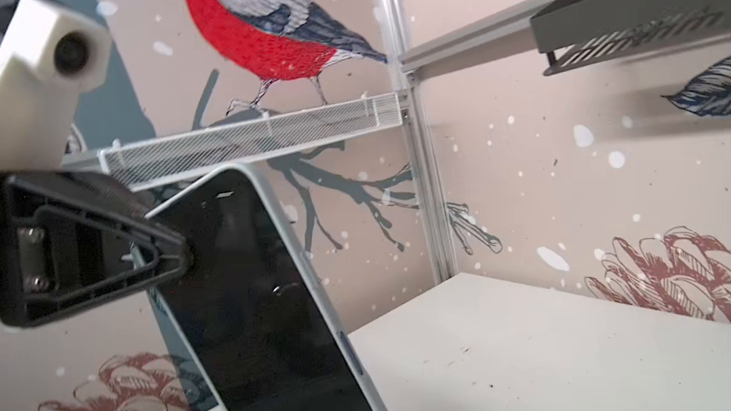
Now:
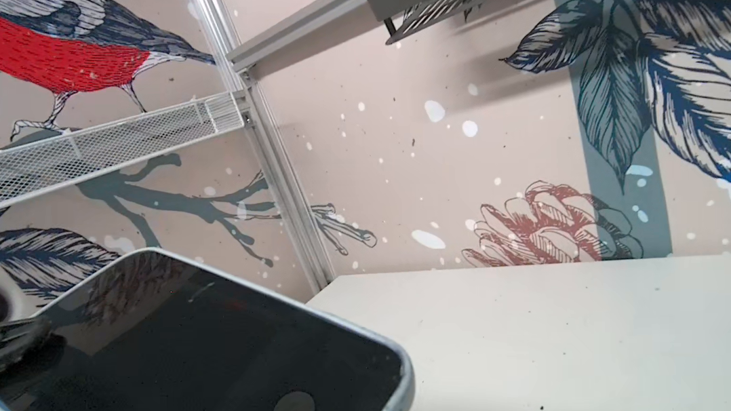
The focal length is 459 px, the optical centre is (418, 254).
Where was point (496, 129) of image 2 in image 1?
[644, 165]
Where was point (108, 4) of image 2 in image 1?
[312, 7]
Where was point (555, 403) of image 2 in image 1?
out of view
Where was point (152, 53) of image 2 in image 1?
[338, 50]
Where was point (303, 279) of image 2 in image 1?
[428, 268]
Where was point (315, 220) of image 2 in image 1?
[448, 216]
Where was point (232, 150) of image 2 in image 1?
[388, 142]
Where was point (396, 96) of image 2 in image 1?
[546, 116]
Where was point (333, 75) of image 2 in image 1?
[490, 86]
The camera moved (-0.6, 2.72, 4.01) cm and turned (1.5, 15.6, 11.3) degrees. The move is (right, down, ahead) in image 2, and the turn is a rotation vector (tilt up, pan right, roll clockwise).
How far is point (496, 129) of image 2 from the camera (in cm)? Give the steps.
Match in image 1: (644, 165)
Lens distortion: small, but non-square pixels can throw off triangulation
Depth by eye ≈ 64.8 cm
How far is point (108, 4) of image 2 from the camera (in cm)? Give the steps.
Match in image 1: (312, 7)
Lens distortion: small, but non-square pixels can throw off triangulation
Depth by eye ≈ 67.7 cm
